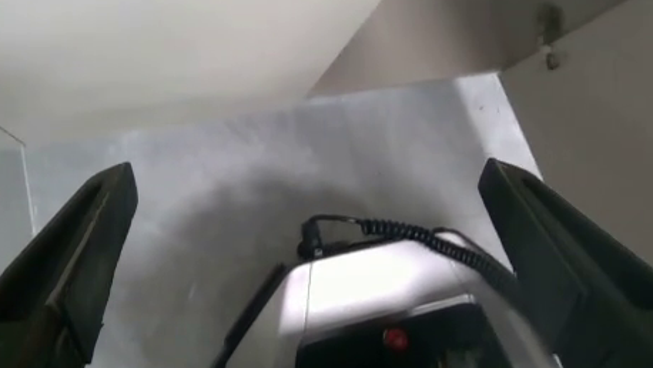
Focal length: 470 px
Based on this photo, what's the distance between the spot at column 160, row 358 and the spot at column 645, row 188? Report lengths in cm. 81.2 cm
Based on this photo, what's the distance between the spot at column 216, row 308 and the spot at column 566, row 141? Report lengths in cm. 67.3 cm
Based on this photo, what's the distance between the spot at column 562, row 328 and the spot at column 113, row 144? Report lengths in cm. 75.9 cm
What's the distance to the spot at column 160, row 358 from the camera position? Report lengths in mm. 728 mm
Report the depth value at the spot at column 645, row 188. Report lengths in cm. 76.5 cm
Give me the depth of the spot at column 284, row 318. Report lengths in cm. 56.2 cm
